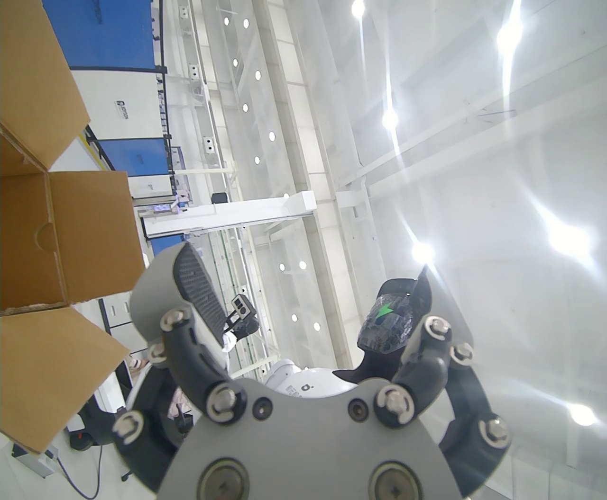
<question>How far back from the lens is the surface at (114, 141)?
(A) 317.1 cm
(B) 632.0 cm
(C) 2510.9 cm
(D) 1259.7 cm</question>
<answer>A</answer>
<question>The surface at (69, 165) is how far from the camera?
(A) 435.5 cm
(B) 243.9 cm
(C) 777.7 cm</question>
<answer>B</answer>
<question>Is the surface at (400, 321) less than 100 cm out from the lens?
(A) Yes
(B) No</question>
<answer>A</answer>
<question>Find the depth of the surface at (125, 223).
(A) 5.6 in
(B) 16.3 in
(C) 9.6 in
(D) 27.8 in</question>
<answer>B</answer>
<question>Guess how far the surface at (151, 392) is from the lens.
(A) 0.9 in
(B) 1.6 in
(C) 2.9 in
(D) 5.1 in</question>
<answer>C</answer>
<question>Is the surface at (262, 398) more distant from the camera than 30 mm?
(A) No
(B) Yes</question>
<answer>B</answer>
